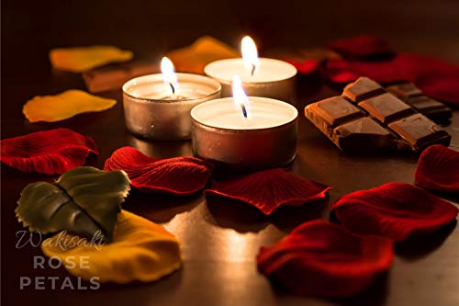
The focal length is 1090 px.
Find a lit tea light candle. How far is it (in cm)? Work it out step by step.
Position in the image: (245, 131)
Endpoints: (193, 127), (296, 135)
Span in the image = sqrt((296 - 193)^2 + (135 - 127)^2) = 103 px
Physical span: about 3.7 cm
Depth = focal length * physical span / span in the image = 1090 * 3.7 / 103 = 39.2 cm
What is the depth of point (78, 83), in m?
0.490
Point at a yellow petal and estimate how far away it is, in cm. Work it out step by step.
Position in the image: (120, 255)
Endpoints: (47, 255), (179, 251)
Span in the image = sqrt((179 - 47)^2 + (255 - 251)^2) = 132 px
Physical span: about 4.1 cm
Depth = focal length * physical span / span in the image = 1090 * 4.1 / 132 = 33.9 cm
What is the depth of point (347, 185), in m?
0.385
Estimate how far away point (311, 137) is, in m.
0.428
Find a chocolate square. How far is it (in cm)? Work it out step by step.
Position in the image: (386, 107)
Endpoints: (359, 104), (414, 111)
Span in the image = sqrt((414 - 359)^2 + (111 - 104)^2) = 55 px
Physical span: about 2.2 cm
Depth = focal length * physical span / span in the image = 1090 * 2.2 / 55 = 43.6 cm
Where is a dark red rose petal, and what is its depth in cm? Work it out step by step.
Position in the image: (326, 260)
Endpoints: (257, 261), (392, 259)
Span in the image = sqrt((392 - 257)^2 + (261 - 259)^2) = 135 px
Physical span: about 4.1 cm
Depth = focal length * physical span / span in the image = 1090 * 4.1 / 135 = 33.1 cm
